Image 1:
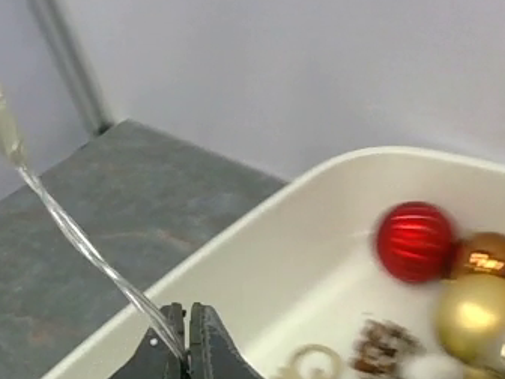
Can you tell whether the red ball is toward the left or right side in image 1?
Right
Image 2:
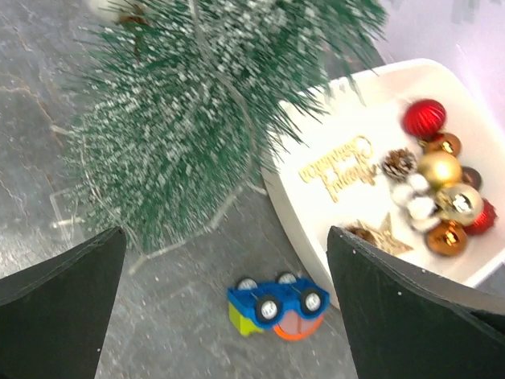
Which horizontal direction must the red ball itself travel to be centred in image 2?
Left
